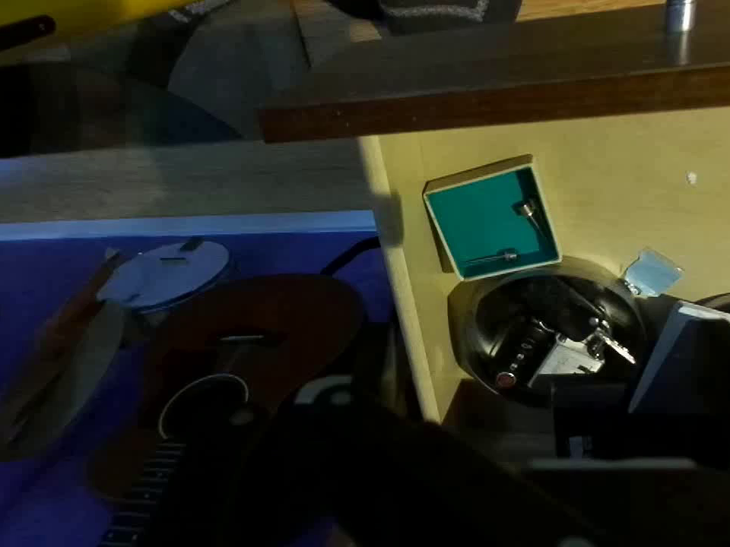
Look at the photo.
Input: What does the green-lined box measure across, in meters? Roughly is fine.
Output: I'd put it at 0.07 m.
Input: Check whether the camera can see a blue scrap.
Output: yes
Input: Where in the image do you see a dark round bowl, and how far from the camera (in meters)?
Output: x=482, y=327, 0.42 m
